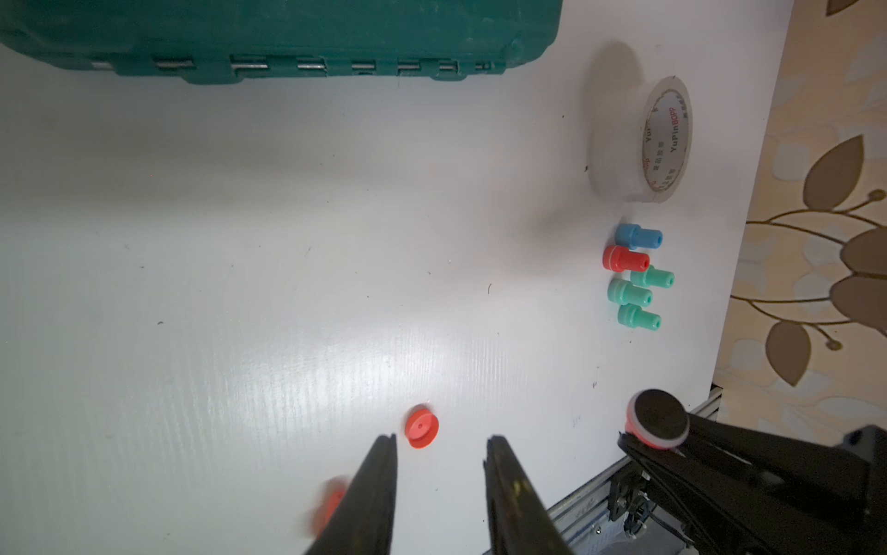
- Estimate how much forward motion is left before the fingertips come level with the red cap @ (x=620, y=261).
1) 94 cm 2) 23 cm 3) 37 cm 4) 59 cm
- 2) 23 cm
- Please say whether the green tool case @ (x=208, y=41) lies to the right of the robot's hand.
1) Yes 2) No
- 2) No
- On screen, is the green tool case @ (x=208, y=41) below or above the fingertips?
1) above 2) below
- 1) above
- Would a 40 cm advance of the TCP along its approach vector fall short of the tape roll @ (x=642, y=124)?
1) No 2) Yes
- 1) No
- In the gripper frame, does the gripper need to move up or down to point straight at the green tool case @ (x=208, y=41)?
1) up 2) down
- 1) up
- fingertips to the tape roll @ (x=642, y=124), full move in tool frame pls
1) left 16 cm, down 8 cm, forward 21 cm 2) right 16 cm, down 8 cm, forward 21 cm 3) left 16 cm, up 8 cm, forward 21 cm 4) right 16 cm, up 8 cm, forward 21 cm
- 4) right 16 cm, up 8 cm, forward 21 cm
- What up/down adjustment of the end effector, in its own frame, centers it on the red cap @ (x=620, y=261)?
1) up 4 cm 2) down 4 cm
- 2) down 4 cm
